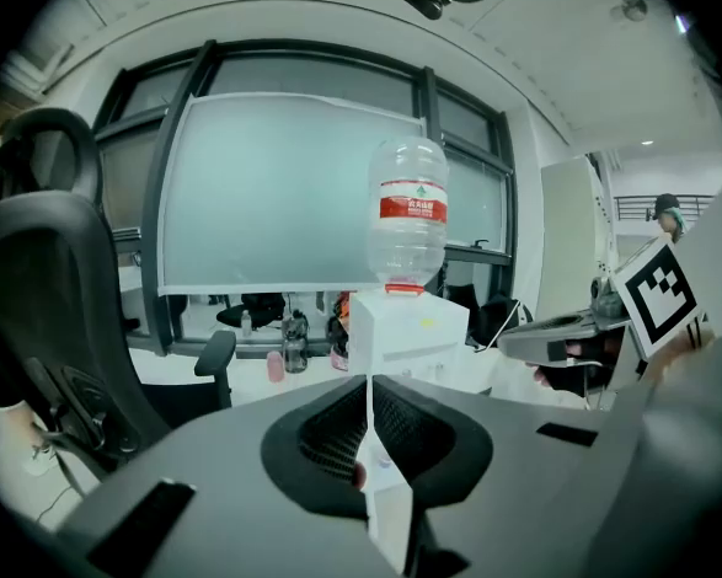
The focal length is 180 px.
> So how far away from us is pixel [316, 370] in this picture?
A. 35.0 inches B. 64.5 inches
A.
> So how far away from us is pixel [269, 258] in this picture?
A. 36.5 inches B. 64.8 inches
A.
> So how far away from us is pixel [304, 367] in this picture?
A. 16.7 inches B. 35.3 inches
B.
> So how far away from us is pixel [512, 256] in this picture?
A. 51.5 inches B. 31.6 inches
A.
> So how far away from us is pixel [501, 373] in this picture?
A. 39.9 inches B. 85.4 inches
A.
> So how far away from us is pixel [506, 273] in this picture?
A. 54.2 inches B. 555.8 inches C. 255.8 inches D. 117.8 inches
A.
